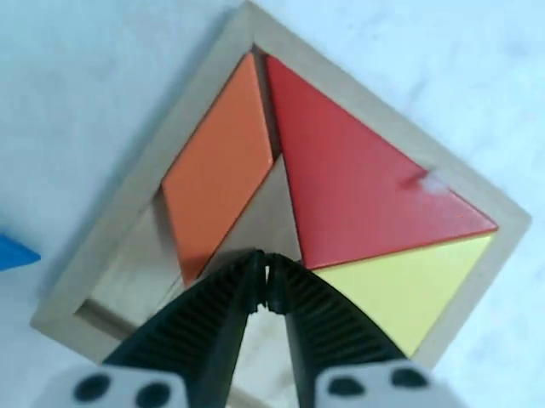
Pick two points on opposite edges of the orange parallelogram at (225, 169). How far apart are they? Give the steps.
Real span ≈ 2.4 cm
Edges: (186, 143), (256, 189)
Span in the image = √((256 − 186)² + (189 − 143)²) = 84 px
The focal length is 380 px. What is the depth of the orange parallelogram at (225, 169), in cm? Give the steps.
Depth = focal length × real span ÷ span in the image = 380 × 2.4 ÷ 84 = 10.9 cm
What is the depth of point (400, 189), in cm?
12.1
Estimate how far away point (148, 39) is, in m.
0.112
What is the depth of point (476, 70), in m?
0.125
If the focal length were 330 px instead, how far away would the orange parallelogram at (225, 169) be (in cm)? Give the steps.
Depth = focal length × real span ÷ span in the image = 330 × 2.4 ÷ 84 = 9.4 cm
